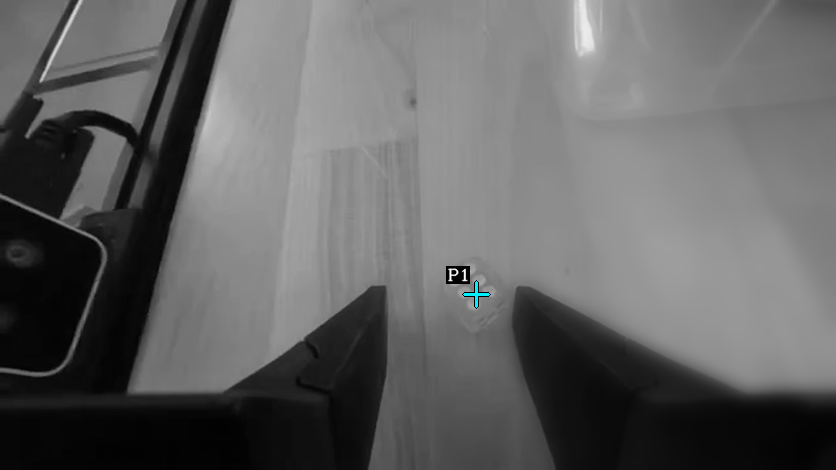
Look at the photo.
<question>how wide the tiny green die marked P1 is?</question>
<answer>0.015 meters.</answer>
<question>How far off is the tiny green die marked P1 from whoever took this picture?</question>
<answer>0.111 meters.</answer>
